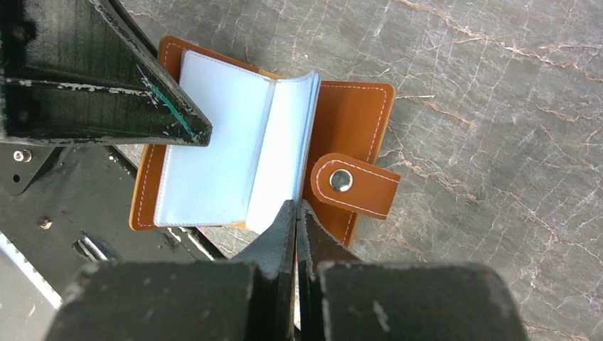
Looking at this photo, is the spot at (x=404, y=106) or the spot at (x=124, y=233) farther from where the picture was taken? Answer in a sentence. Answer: It would be the spot at (x=124, y=233).
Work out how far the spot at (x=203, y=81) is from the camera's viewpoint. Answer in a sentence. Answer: I'd estimate 16.4 cm.
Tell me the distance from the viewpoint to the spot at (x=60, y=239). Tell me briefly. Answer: 23.5 cm.
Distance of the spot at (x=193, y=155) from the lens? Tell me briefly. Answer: 16.6 cm from the camera.
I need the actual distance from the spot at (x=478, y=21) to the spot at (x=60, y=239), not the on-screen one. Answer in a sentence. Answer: It's about 32.7 cm.
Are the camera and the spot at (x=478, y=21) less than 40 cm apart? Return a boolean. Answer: true
